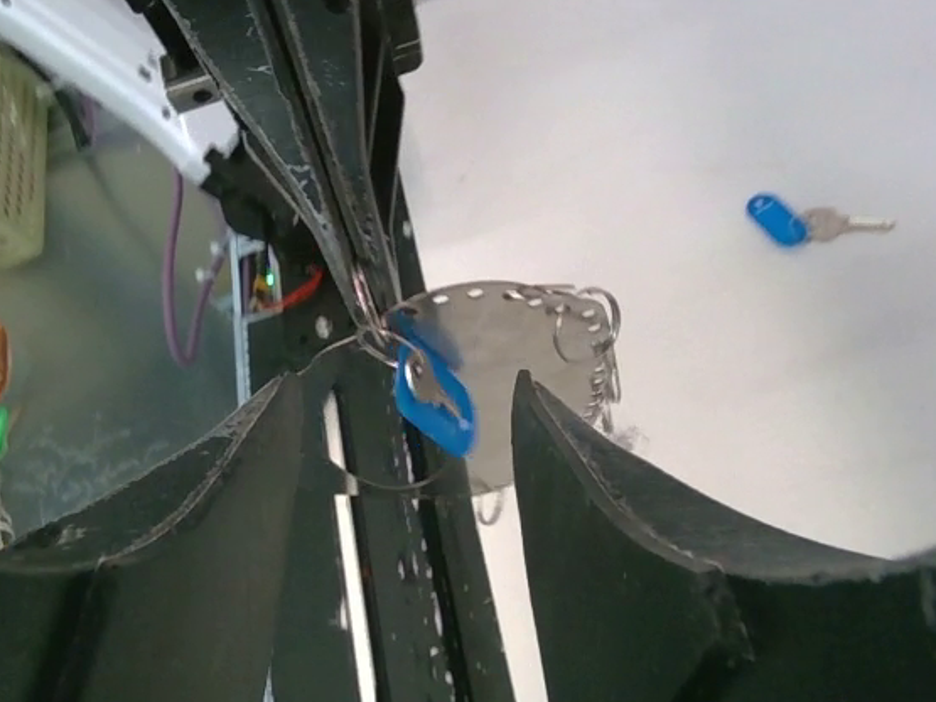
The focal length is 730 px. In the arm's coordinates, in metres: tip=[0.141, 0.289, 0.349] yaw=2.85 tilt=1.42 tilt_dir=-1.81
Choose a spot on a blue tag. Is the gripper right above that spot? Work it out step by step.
Blue tag: pixel (771, 215)
Spot straight below the gripper: (594, 604)
Error right in the image ≈ 0.152 m
Error up in the image ≈ 0.242 m
Image right, in the arm's axes = (cos(yaw), sin(yaw)) = (cos(2.85), sin(2.85)) = (-0.958, 0.287)
Image up, in the arm's axes = (-sin(yaw), cos(yaw)) = (-0.287, -0.958)
Move = error right · image right + error up · image up = 0.152 · (-0.958, 0.287) + 0.242 · (-0.287, -0.958) = (-0.215, -0.188) m
Goal = tip + move = (0.141, 0.289) + (-0.215, -0.188) = (-0.074, 0.101) m
Length of the move = √((-0.215)² + (-0.188)²) = 0.286 m
Lined up (within 0.02 m)? 0.286 ≥ 0.02, so no
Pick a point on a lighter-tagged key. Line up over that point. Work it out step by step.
Lighter-tagged key: pixel (825, 223)
Spot straight below the gripper: (594, 604)
Error right in the image ≈ 0.183 m
Error up in the image ≈ 0.230 m
Image right, in the arm's axes = (cos(yaw), sin(yaw)) = (cos(2.85), sin(2.85)) = (-0.958, 0.287)
Image up, in the arm's axes = (-sin(yaw), cos(yaw)) = (-0.287, -0.958)
Move = error right · image right + error up · image up = 0.183 · (-0.958, 0.287) + 0.230 · (-0.287, -0.958) = (-0.241, -0.168) m
Goal = tip + move = (0.141, 0.289) + (-0.241, -0.168) = (-0.100, 0.121) m
Length of the move = √((-0.241)² + (-0.168)²) = 0.294 m
Already lined up (within 0.02 m)? 0.294 ≥ 0.02, so no
